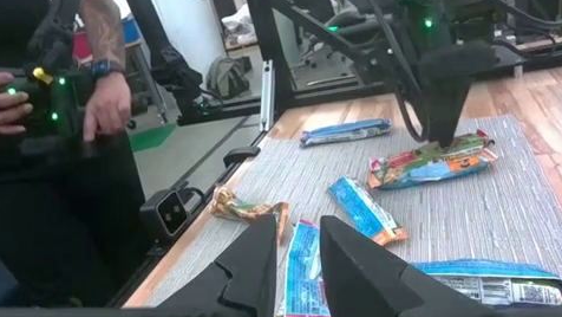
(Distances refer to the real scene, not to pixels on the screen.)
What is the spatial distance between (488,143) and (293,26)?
456mm

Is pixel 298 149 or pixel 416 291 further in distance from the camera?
pixel 298 149

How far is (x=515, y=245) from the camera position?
1.030ft

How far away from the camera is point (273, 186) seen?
20.21 inches

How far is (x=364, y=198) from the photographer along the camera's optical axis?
399 mm

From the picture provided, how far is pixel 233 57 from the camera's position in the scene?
4244 millimetres

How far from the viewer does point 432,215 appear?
373 mm

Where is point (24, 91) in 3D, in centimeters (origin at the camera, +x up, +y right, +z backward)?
(9.5, -36.4, -52.5)

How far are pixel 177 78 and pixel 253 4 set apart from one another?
25.1 centimetres

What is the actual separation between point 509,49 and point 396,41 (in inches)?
15.45

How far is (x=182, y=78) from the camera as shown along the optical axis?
85.5cm

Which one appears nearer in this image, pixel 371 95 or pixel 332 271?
pixel 332 271

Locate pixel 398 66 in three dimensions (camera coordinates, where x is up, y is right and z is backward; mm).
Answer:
(95, 122, -406)

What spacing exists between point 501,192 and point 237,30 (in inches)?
159.21

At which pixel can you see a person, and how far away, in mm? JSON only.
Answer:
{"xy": [24, 102], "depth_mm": 527}

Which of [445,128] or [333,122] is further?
[333,122]

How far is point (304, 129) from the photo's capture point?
2.215 ft

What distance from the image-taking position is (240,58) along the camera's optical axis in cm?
426.9
